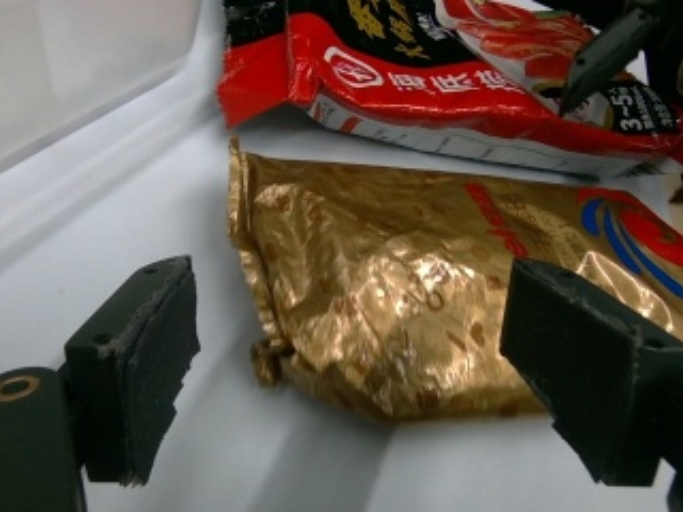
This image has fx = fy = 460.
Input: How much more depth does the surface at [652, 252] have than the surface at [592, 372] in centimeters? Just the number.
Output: 9.8
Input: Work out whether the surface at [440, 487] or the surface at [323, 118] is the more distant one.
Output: surface at [323, 118]
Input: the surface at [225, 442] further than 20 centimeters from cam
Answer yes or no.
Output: no
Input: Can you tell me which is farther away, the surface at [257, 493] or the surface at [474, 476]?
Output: surface at [474, 476]
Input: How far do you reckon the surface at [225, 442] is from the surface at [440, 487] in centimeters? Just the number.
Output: 5.8
